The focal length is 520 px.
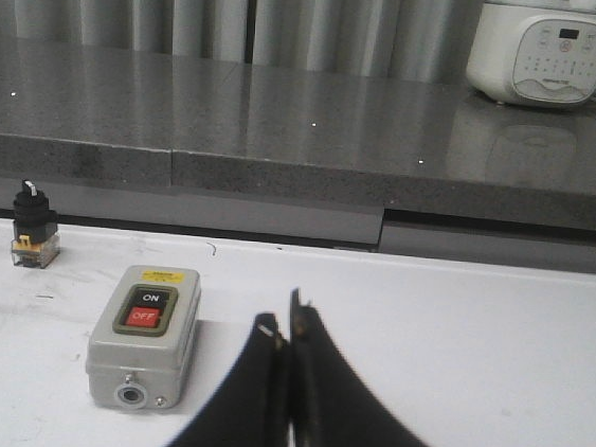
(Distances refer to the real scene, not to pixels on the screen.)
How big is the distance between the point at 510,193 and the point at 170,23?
83.1 cm

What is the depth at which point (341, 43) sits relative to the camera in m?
1.098

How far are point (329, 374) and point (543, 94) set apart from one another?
0.875 metres

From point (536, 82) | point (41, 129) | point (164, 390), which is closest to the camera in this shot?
point (164, 390)

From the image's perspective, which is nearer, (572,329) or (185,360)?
(185,360)

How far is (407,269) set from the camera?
54.5 centimetres

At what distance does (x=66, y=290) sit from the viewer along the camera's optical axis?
1.447 feet

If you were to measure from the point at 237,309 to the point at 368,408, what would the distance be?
37.8 centimetres

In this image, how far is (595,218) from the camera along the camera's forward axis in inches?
21.31

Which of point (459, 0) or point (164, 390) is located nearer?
point (164, 390)

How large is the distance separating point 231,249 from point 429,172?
0.717 ft

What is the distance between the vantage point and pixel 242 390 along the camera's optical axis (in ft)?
0.267

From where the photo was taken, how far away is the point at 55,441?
1.009 ft

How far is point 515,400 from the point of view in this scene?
1.266ft

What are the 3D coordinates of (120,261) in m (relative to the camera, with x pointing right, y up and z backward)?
(-0.170, -0.036, -0.495)

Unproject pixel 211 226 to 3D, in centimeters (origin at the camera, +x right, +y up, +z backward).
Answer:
(-9.5, -0.3, -56.4)

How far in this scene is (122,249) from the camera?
1.685 ft

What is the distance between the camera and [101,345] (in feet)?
1.031

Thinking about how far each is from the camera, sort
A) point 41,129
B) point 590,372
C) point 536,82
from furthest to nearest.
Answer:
point 536,82 > point 41,129 > point 590,372

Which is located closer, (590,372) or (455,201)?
(590,372)

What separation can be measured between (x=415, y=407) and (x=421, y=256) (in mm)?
236

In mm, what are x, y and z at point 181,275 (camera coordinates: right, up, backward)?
(-87, -39, -389)

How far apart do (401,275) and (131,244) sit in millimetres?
275
